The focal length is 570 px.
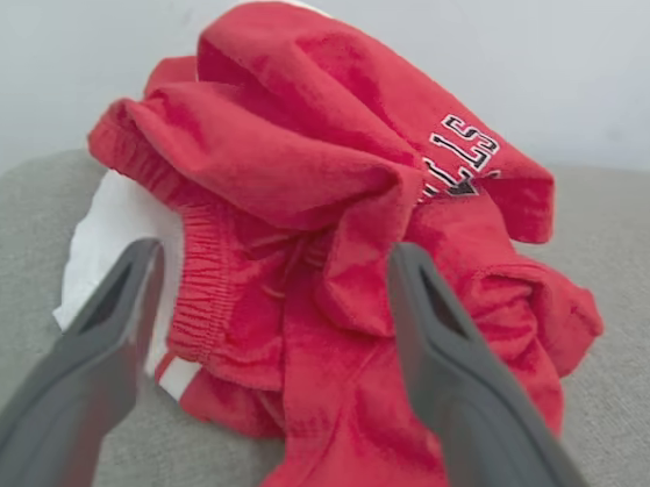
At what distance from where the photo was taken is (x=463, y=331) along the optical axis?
89mm

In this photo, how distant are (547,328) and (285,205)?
0.327ft

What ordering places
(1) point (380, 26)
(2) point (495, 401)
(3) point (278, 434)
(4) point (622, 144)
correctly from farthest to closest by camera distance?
(4) point (622, 144) > (1) point (380, 26) > (3) point (278, 434) > (2) point (495, 401)

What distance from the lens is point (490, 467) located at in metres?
0.069

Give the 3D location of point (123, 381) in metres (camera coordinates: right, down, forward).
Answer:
(-0.031, 0.021, 0.084)

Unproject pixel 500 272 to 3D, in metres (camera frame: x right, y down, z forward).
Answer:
(0.056, 0.009, 0.189)

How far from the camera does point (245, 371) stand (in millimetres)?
178

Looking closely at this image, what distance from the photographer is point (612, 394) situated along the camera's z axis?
10.28 inches

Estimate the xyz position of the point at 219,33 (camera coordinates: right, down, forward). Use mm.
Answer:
(-40, -80, 209)

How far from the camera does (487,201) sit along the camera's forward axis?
0.694 feet

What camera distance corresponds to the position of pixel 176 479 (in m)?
0.193

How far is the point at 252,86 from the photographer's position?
0.692 ft

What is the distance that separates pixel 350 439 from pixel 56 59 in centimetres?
48.5

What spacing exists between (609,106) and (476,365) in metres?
0.871

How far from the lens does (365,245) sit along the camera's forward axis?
0.178m

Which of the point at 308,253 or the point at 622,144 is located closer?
the point at 308,253

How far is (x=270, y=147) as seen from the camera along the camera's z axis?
176 millimetres

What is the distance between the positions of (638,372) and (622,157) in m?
0.741

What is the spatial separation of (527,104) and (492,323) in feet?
2.143

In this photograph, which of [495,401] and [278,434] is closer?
[495,401]

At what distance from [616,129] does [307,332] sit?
84.0 centimetres

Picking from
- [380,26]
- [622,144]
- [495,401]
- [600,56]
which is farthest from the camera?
[622,144]

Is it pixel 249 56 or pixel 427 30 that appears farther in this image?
pixel 427 30
